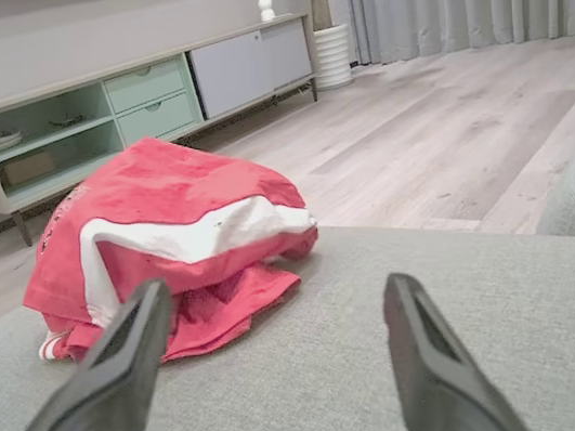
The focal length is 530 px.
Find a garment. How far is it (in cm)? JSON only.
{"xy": [185, 214], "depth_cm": 39.8}
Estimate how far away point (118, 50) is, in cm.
250.3
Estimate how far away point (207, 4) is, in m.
2.880
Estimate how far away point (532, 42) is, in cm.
316.0
